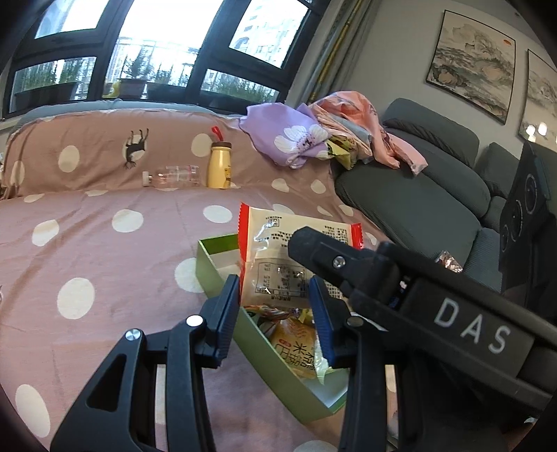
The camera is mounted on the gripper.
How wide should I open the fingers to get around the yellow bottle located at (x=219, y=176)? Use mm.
62 mm
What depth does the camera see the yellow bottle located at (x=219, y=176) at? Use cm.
57.0 cm
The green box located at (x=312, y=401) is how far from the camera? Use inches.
5.8 in
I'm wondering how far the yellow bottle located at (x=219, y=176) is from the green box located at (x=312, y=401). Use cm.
55.7 cm
